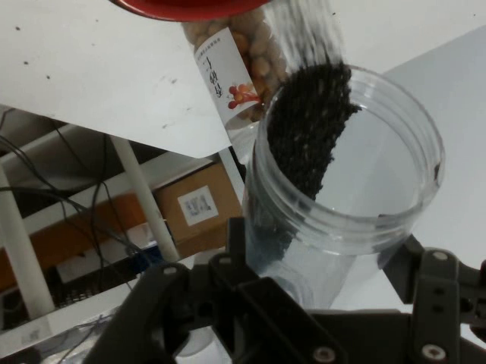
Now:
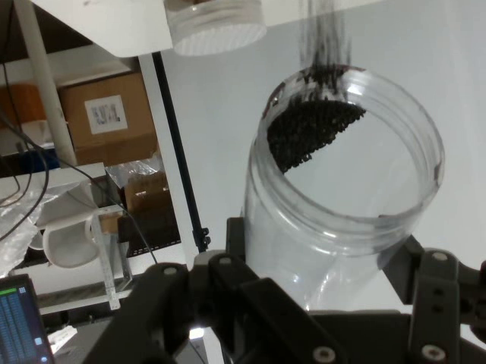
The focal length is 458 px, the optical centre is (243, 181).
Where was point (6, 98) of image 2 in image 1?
[111, 210]
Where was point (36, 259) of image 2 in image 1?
hidden
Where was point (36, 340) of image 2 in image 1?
out of view
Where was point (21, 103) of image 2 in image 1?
[124, 212]
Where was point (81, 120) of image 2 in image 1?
[177, 215]
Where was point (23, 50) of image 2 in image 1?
[119, 165]
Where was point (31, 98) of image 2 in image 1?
[132, 205]
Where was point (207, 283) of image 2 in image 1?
on the gripper
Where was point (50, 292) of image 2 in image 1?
out of view
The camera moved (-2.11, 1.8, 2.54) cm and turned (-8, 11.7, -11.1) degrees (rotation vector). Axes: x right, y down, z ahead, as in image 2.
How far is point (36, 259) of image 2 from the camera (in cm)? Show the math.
Same point in image 1: hidden, so can't triangulate
Depth ≈ 341.0 cm
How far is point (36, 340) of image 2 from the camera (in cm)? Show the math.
Same point in image 1: out of view, so can't triangulate
Depth ≈ 97.6 cm
